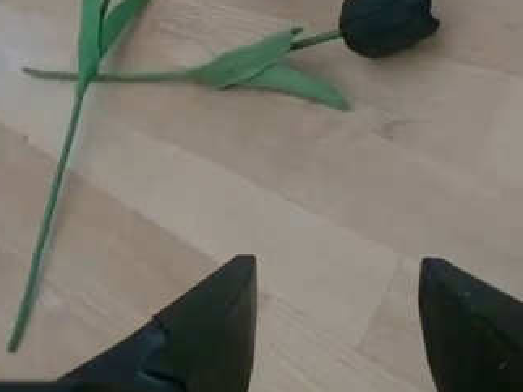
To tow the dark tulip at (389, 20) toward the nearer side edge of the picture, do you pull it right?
Yes
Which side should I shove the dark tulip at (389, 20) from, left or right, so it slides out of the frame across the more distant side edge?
Right
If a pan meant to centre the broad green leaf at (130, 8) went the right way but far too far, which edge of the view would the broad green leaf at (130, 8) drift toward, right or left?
Right
